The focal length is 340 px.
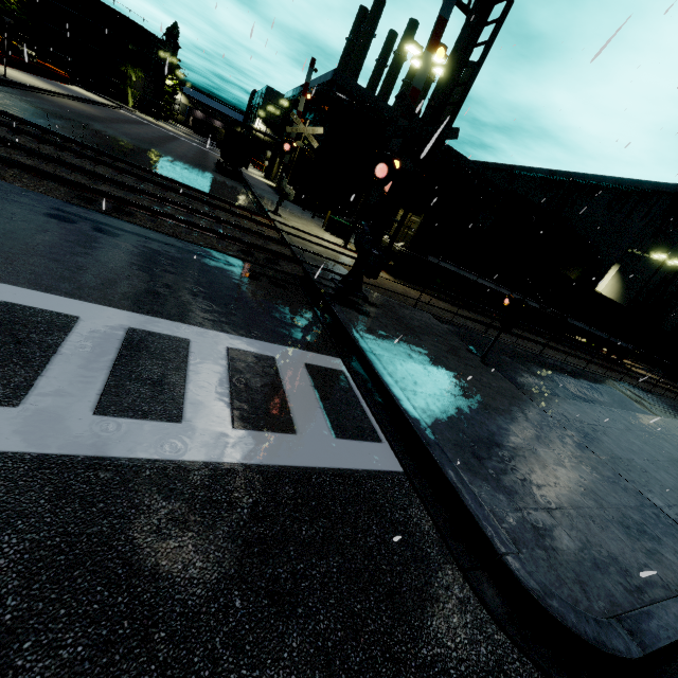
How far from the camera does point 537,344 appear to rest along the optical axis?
59.5 ft

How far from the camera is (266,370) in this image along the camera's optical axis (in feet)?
17.9

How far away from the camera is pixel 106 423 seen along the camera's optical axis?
11.1 ft

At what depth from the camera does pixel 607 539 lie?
16.0 ft

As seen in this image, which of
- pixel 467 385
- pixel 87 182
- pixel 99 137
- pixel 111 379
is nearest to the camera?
pixel 111 379

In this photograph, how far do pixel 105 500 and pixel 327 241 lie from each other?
56.5ft

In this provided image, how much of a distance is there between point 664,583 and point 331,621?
4.91m

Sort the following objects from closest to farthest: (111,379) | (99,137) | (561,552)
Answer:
(111,379), (561,552), (99,137)

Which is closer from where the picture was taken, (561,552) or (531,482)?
(561,552)

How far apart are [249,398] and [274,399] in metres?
0.38

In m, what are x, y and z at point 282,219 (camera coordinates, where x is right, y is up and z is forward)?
(-3.16, 6.65, 18.91)

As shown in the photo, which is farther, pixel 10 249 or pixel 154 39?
pixel 154 39

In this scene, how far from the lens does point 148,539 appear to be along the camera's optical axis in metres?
2.65

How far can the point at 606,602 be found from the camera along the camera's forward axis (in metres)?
3.78

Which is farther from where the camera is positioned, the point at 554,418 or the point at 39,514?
the point at 554,418

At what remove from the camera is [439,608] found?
3.17m

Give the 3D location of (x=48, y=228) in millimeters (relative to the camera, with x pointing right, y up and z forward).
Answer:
(-5623, 2141, 6555)

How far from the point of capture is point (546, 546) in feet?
13.7

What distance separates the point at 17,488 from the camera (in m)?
2.58

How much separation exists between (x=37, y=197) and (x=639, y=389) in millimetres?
30997

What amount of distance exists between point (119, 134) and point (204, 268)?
76.1 feet

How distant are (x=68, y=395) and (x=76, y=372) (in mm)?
402

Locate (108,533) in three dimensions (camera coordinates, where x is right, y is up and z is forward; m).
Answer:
(-1.75, -1.48, 2.57)
